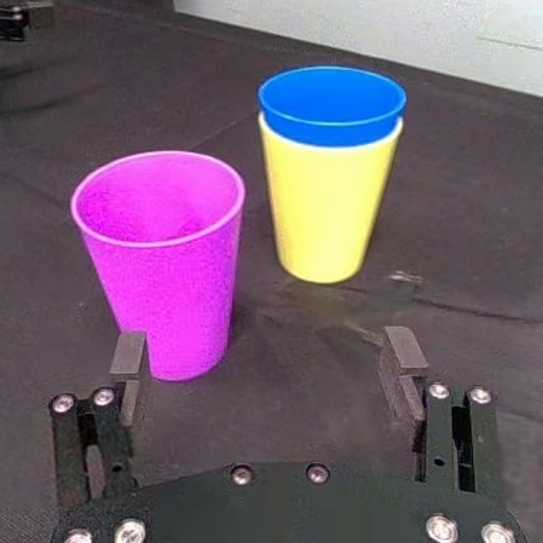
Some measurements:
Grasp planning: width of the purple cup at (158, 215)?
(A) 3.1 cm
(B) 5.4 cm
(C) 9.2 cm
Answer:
B
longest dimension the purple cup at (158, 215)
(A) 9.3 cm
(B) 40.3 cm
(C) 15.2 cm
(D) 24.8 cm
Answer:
A
